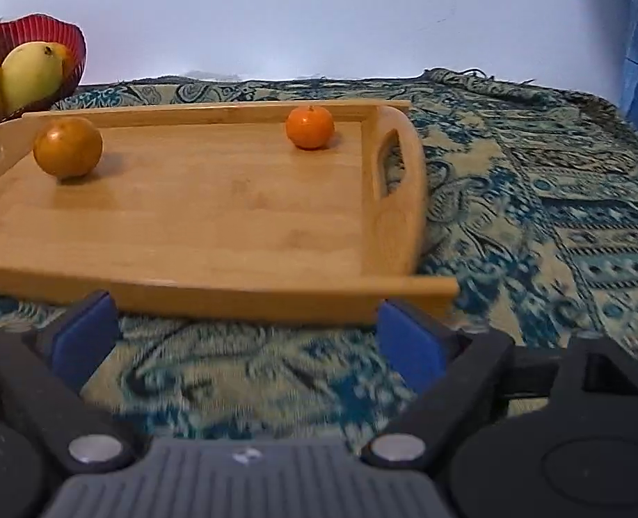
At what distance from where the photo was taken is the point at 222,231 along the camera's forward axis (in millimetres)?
304

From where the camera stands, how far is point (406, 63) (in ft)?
2.264

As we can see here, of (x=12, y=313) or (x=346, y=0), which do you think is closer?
(x=12, y=313)

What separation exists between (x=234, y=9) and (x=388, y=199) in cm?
51.4

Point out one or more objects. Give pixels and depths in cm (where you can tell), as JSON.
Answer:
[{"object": "large dull orange", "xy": [67, 147], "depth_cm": 33.5}, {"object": "small bright tangerine", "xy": [309, 126], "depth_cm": 37.9}, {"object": "wooden tray", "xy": [185, 246], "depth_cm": 29.2}, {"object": "red bowl", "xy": [25, 37]}]

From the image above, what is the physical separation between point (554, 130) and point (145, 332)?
16.19 inches

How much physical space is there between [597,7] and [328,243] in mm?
621

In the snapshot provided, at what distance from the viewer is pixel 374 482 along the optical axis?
57 mm

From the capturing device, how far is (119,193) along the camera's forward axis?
0.345 metres

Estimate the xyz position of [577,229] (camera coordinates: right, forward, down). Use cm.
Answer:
(16.9, 30.9, -1.3)

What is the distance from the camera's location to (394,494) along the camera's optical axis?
0.180ft

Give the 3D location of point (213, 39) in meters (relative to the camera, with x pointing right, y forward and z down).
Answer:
(-0.149, 0.692, -0.317)

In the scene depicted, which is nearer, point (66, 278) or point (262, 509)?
point (262, 509)

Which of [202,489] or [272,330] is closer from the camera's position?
[202,489]

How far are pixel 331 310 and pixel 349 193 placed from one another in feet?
0.390

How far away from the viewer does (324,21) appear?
666mm

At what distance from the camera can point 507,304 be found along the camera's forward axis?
0.255m

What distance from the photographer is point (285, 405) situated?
21.5cm
